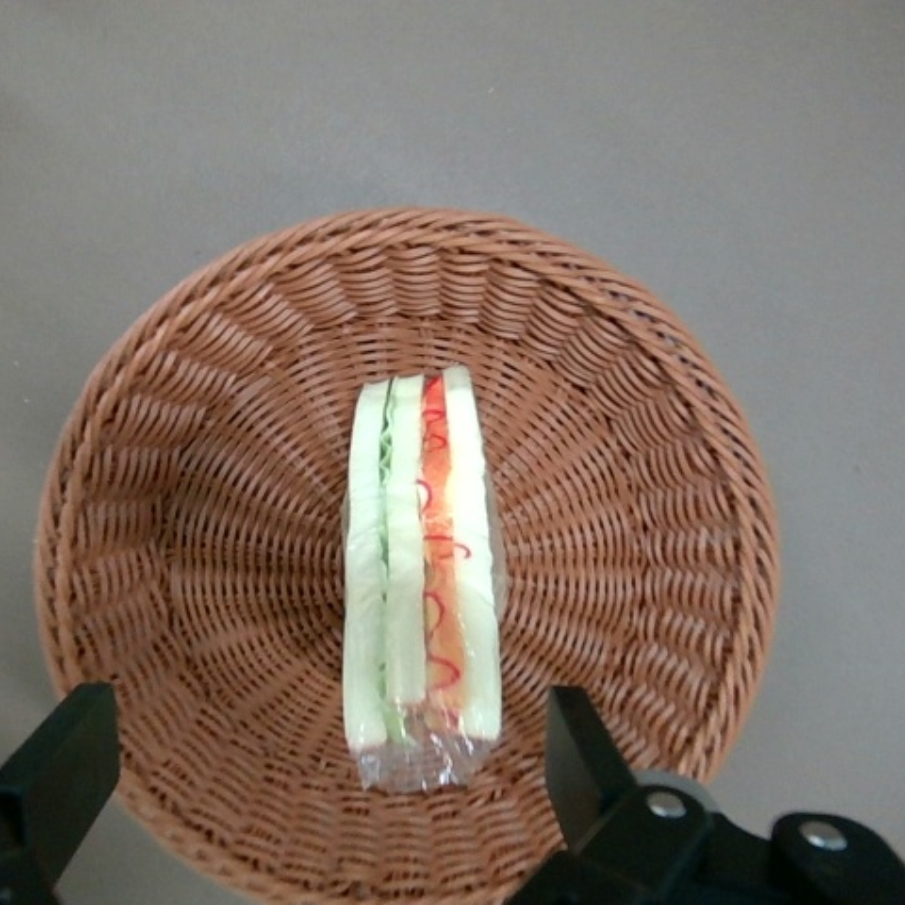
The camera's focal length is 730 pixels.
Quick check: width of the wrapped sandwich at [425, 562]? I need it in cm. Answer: 5.1 cm
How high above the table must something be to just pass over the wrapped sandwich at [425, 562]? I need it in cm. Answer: 13.2 cm
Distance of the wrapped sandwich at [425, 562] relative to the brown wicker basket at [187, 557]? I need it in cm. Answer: 13.6 cm
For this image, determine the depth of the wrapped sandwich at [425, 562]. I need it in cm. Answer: 24.1 cm
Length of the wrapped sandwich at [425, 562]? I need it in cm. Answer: 14.9 cm
